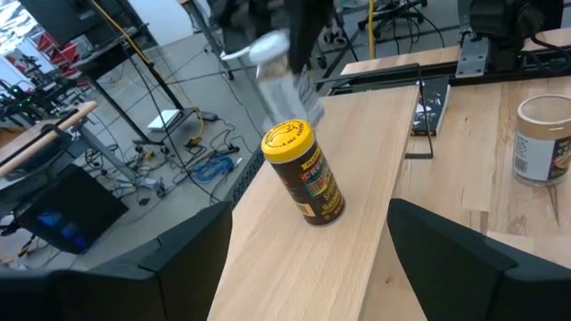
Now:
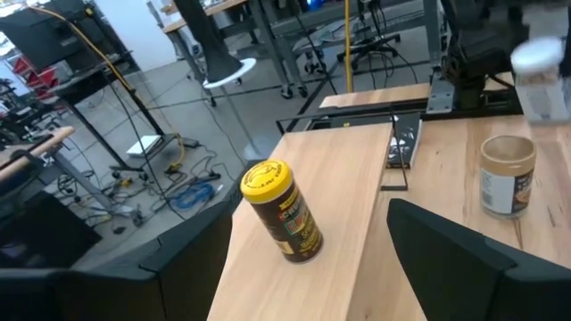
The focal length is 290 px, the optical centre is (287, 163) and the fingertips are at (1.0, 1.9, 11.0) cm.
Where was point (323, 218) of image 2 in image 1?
[345, 182]
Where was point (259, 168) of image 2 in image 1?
[280, 127]
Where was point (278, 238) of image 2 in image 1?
[299, 200]
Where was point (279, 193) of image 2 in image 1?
[301, 153]
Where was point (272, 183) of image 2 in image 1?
[293, 142]
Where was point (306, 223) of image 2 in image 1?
[328, 185]
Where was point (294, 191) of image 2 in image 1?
[316, 151]
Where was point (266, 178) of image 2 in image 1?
[287, 137]
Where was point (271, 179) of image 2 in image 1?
[293, 138]
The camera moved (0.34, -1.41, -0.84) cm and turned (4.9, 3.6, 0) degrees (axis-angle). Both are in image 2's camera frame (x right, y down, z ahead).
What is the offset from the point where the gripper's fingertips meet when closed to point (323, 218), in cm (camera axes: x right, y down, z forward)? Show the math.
Match in image 1: (345, 182)
Lens distortion: small
With the camera's turn undone = (345, 182) rotated by (-4.9, -3.6, 0) degrees = (327, 207)
Disparity in y = 207 - 218 = -11 px
Pixels from centre = 207 - 163 = 44 px
Depth = (focal length * move down - pixels from centre * move ahead) / disparity = (290 * (-1.41) - 44 * (-0.84)) / (-11) = (-408.9 - (-36.96)) / (-11) = -371.94 / (-11) = 33.8 cm
Right of the camera = (x - centre x) * depth / focal length = (323 - 287) * 33.8 / 290 = 4.2 cm
Down from the camera = (y - centre y) * depth / focal length = (218 - 163) * 33.8 / 290 = 6.4 cm
From the fingertips = (right, down, depth) - fingertips = (4.2, 6.4, 33.8) - (1.0, 1.9, 11.0) = (3.2, 4.5, 22.8) cm
If I closed now, would that point be between the fingertips? no
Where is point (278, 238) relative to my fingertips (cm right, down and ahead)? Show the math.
Match in image 1: (299, 200)
Lens distortion: small
With the camera's turn undone = (299, 200) rotated by (-4.9, -3.6, 0) degrees = (281, 226)
Disparity in y = 226 - 238 = -12 px
Pixels from centre = 226 - 163 = 63 px
Depth = (focal length * move down - pixels from centre * move ahead) / disparity = (290 * (-1.41) - 63 * (-0.84)) / (-12) = (-408.9 - (-52.92)) / (-12) = -355.98 / (-12) = 29.7 cm
Right of the camera = (x - centre x) * depth / focal length = (278 - 287) * 29.7 / 290 = -0.9 cm
Down from the camera = (y - centre y) * depth / focal length = (238 - 163) * 29.7 / 290 = 7.7 cm
From the fingertips = (right, down, depth) - fingertips = (-0.9, 7.7, 29.7) - (1.0, 1.9, 11.0) = (-1.9, 5.8, 18.7) cm
If I closed now, would that point be between the fingertips? no
